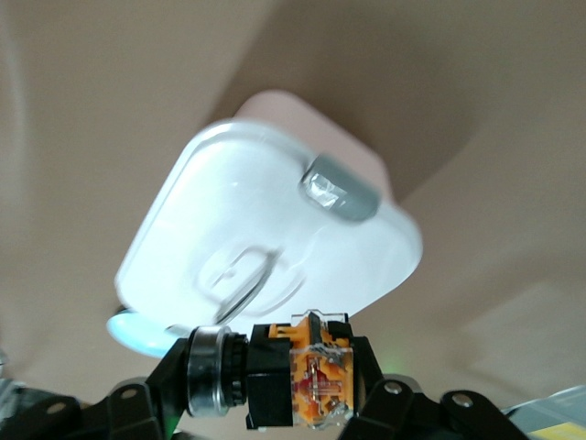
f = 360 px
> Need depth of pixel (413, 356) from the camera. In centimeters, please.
73.2 centimeters.
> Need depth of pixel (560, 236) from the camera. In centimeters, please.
47.5 centimeters.
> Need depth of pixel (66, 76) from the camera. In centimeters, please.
41.4 centimeters.
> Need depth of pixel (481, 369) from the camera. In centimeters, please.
73.2 centimeters.
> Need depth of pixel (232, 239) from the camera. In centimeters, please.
33.9 centimeters.
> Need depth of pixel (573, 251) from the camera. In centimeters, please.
49.0 centimeters.
